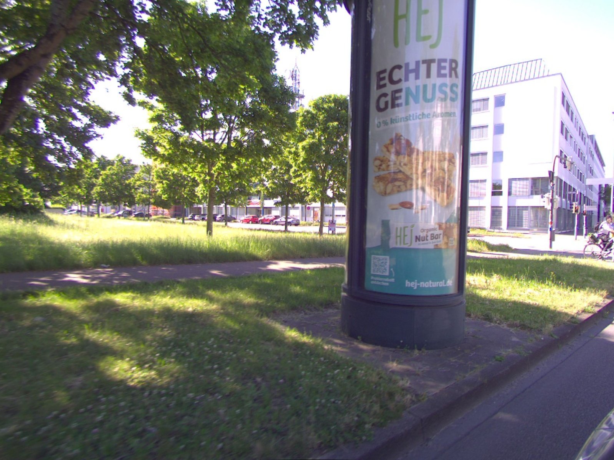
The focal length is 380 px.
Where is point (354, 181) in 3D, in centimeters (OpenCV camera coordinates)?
(55, -54, 441)

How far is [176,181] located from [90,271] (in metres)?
36.7

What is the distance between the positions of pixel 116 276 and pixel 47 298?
79.4 inches

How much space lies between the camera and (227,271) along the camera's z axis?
28.2 feet

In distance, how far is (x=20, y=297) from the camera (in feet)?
19.0

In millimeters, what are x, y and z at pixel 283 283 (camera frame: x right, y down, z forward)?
(-409, 908, 6809)

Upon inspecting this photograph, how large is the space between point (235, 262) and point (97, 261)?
3.18 meters

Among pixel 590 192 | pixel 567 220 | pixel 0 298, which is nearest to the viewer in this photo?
pixel 0 298

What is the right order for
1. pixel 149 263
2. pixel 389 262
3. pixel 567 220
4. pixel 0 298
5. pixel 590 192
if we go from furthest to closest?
pixel 590 192 → pixel 567 220 → pixel 149 263 → pixel 0 298 → pixel 389 262

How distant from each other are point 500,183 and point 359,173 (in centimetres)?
5704

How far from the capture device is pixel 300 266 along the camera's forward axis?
9.21m

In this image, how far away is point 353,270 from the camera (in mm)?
4423

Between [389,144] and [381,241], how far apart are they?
40.8 inches

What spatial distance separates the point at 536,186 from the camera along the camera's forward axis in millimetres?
46975

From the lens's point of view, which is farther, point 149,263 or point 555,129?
point 555,129

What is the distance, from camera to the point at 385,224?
4.19 meters

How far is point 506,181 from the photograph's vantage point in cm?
4881

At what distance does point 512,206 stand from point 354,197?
51.5m

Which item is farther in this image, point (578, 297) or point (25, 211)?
point (25, 211)

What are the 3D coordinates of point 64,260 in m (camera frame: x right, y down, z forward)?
(-5.50, 0.66, 8.78)

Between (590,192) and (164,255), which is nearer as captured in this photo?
(164,255)

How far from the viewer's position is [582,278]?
8.36 metres

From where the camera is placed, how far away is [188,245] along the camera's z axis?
1050cm
